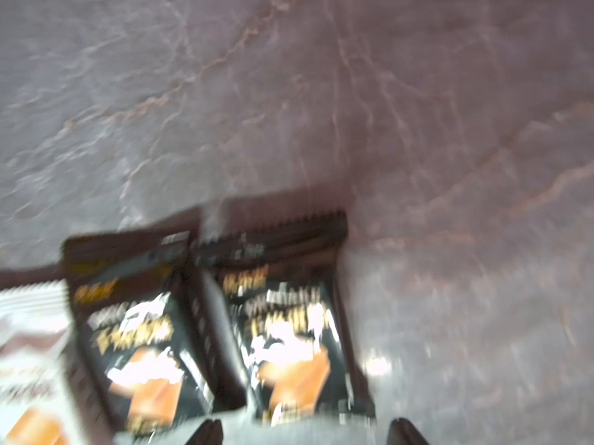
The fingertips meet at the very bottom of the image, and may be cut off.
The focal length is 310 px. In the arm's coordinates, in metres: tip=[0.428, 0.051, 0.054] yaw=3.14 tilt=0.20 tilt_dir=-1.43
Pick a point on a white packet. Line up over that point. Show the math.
White packet: pixel (6, 332)
Going straight down, the gripper lands at: (305, 378)
Error right in the picture ≈ -0.121 m
Error up in the picture ≈ 0.016 m
Picture right, in the arm's axes = (cos(yaw), sin(yaw)) = (cos(3.14), sin(3.14)) = (-1.000, 0.002)
Picture up, in the arm's axes = (-sin(yaw), cos(yaw)) = (-0.002, -1.000)
Move = error right × picture right + error up × picture up = -0.121 × (-1.000, 0.002) + 0.016 × (-0.002, -1.000) = (0.121, -0.016) m
Target = tip + move = (0.428, 0.051) + (0.121, -0.016) = (0.549, 0.035) m
Distance to move = √(0.121² + (-0.016)²) = 0.122 m
Already lined up (within 0.02 m)? 0.122 ≥ 0.02, so no
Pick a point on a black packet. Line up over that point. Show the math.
Black packet: pixel (271, 267)
Going straight down, the gripper lands at: (305, 378)
Error right in the picture ≈ -0.012 m
Error up in the picture ≈ 0.044 m
Picture right, in the arm's axes = (cos(yaw), sin(yaw)) = (cos(3.14), sin(3.14)) = (-1.000, 0.002)
Picture up, in the arm's axes = (-sin(yaw), cos(yaw)) = (-0.002, -1.000)
Move = error right × picture right + error up × picture up = -0.012 × (-1.000, 0.002) + 0.044 × (-0.002, -1.000) = (0.012, -0.044) m
Target = tip + move = (0.428, 0.051) + (0.012, -0.044) = (0.440, 0.007) m
Distance to move = √(0.012² + (-0.044)²) = 0.046 m
Already lined up (within 0.02 m)? 0.046 ≥ 0.02, so no
